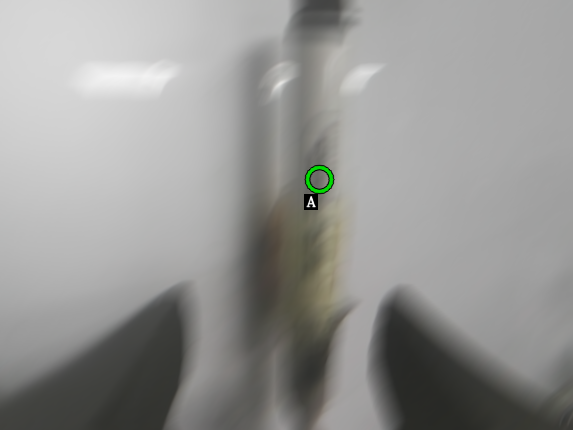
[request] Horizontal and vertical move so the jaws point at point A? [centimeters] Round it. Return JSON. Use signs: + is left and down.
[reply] {"left_cm": -1, "down_cm": -4}
